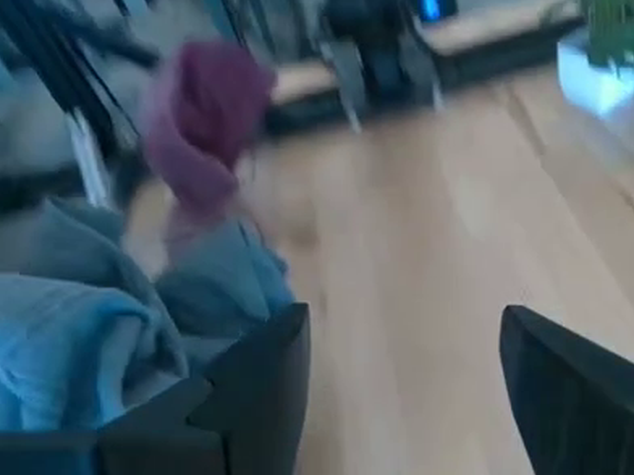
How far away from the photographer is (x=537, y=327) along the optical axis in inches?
3.68

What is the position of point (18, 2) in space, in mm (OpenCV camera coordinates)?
(-306, -242, 571)

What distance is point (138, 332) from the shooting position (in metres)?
0.248

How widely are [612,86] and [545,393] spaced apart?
1.675 ft

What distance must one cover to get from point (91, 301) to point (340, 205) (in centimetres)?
35.9

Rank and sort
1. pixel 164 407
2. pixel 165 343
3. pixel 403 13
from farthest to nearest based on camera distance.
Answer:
pixel 403 13 → pixel 165 343 → pixel 164 407

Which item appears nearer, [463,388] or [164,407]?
[164,407]

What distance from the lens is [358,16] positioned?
1.901 feet

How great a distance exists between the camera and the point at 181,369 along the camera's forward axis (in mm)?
266

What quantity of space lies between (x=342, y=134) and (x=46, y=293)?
481 mm

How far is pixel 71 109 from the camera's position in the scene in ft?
2.134

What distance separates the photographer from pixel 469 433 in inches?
13.85

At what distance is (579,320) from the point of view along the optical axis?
15.21 inches

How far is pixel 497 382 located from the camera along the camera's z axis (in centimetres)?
37.2

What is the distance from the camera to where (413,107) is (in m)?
0.656

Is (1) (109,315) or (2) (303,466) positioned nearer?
(1) (109,315)

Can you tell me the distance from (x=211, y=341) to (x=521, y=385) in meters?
0.251

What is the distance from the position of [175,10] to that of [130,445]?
7.378 ft

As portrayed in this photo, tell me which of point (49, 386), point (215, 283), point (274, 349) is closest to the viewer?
point (274, 349)

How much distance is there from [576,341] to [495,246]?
0.394 metres

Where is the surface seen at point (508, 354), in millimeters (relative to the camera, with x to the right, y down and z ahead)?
(37, 23, 98)

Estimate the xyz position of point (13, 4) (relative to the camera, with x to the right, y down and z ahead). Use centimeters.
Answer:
(-31.0, -24.0, 57.0)

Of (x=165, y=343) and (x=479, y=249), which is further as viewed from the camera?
(x=479, y=249)
